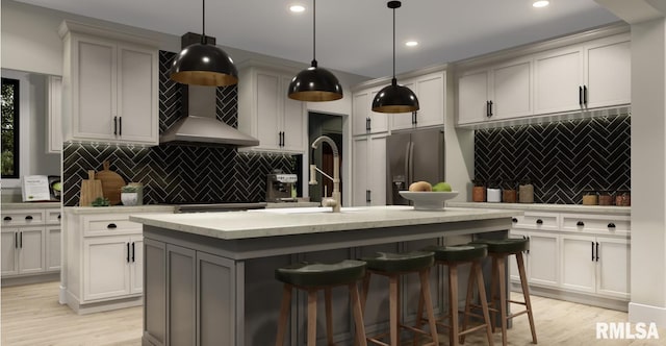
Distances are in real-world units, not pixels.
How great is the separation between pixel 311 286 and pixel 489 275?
2.12 m

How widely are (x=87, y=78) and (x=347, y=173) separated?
13.2ft

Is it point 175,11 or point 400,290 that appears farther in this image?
point 175,11

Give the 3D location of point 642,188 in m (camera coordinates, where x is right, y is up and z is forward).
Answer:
(2.51, -0.12, 3.90)

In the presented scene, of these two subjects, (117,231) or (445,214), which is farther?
(117,231)

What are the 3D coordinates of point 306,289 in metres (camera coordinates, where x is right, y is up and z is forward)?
(-0.13, -0.56, 2.34)

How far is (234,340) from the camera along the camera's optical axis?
2.32 metres

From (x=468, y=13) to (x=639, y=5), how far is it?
162 cm

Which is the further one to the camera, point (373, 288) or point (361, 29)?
point (361, 29)

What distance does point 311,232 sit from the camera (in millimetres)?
2545

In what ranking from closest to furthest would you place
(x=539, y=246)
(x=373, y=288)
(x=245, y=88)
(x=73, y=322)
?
(x=373, y=288), (x=73, y=322), (x=539, y=246), (x=245, y=88)

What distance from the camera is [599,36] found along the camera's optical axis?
4.52 meters

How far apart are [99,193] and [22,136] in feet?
6.91

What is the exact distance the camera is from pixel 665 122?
148 inches

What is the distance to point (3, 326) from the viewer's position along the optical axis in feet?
12.6

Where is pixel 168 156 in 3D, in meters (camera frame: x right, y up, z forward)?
(-1.87, 0.18, 5.46)

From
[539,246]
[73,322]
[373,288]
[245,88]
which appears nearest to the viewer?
[373,288]

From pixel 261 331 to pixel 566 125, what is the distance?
4.17 m

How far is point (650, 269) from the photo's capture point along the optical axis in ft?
12.7

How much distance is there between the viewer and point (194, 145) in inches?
217

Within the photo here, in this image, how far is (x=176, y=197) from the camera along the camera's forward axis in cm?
551

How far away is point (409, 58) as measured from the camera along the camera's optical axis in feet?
22.1

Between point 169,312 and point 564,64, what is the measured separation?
426cm
